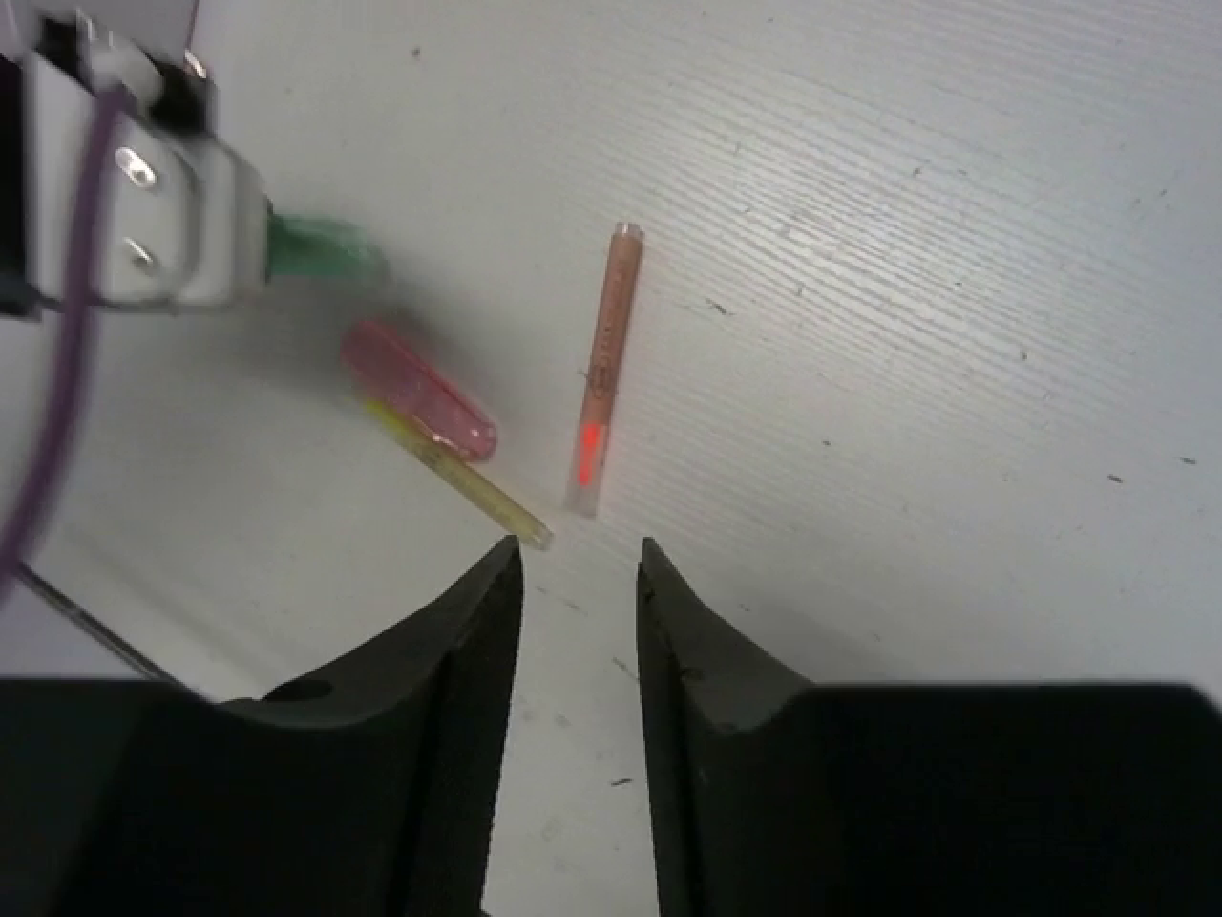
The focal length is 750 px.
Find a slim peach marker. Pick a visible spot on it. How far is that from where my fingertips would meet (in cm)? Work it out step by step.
Where the fingertips would meet: at (579, 553), depth ~ 14.9 cm
Slim peach marker: at (625, 253), depth ~ 29.9 cm
Forward = object depth - fingertip depth = 29.9 - 14.9 = 15.0 cm
Right of the fingertips ~ 1.2 cm
Down from the fingertips ~ -10.3 cm
Total distance = sqrt(forward**2 + right**2 + down**2) = sqrt(15.0**2 + 1.2**2 + (-10.3)**2) = 18.2 cm
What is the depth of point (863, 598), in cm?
28.5
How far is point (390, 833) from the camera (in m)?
0.066
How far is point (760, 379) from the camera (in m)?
0.291
